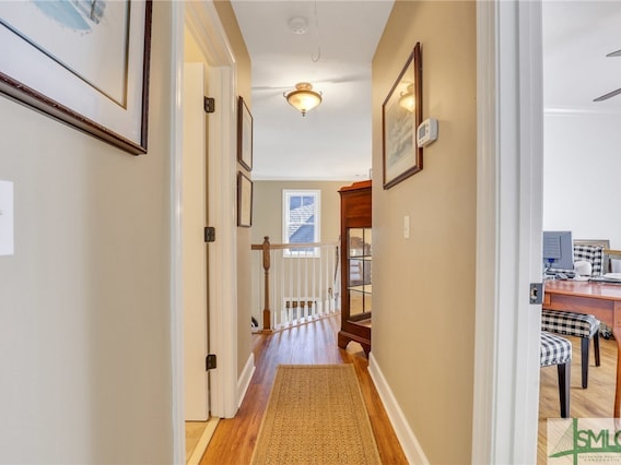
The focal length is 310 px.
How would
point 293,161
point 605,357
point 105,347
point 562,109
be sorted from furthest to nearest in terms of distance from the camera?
point 293,161
point 562,109
point 605,357
point 105,347

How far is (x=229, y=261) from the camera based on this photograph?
5.85 ft

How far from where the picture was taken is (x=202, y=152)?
1.76m

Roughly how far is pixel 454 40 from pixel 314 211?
6.37 m

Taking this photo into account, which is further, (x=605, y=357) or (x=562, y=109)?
(x=562, y=109)

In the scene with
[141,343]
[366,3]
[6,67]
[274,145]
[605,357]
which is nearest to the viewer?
[6,67]

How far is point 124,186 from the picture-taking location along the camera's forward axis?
804 mm

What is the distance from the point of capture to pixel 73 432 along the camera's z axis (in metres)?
0.63

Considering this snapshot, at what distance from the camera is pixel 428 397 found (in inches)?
51.9

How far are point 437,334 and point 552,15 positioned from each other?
2366mm

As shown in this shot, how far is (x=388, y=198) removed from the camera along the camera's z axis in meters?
1.99

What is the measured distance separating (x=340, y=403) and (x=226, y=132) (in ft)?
6.00

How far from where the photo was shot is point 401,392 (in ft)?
5.47

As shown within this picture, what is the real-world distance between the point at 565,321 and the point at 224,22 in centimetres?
294

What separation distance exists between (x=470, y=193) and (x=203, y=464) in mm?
1661

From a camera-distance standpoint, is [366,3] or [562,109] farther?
[562,109]

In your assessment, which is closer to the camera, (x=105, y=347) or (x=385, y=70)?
(x=105, y=347)

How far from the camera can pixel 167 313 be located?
1020mm

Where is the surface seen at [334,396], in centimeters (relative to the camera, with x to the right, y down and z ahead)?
(16, 111, 207)

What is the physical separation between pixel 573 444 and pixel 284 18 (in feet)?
9.72

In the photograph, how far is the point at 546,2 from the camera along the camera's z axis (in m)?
2.00

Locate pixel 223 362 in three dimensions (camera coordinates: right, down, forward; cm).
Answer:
(-51, 76, 178)

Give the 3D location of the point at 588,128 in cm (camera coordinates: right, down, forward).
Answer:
(332, -125, 367)
